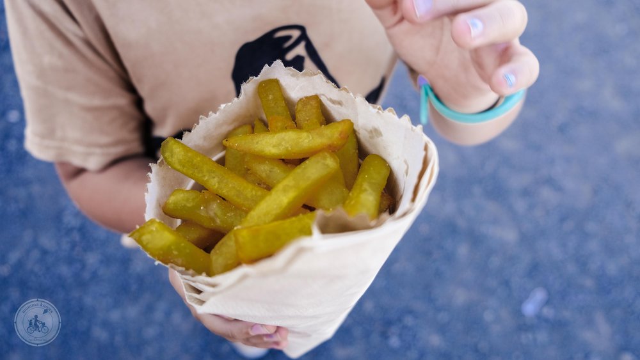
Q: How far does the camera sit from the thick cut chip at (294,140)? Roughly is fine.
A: Around 40 centimetres.
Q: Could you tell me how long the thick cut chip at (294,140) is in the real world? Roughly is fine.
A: Around 7 centimetres.
